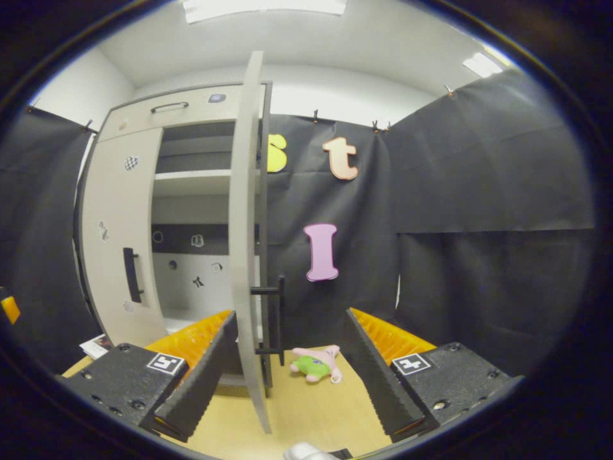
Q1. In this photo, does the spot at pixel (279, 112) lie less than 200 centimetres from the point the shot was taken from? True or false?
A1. true

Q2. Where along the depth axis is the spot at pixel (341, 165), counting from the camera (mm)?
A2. 1063 millimetres

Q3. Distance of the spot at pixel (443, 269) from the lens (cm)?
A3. 79 centimetres

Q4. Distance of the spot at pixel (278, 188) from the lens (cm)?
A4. 99 centimetres

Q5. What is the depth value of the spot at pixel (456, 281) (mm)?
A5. 707 millimetres

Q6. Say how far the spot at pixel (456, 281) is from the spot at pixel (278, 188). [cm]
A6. 99 centimetres

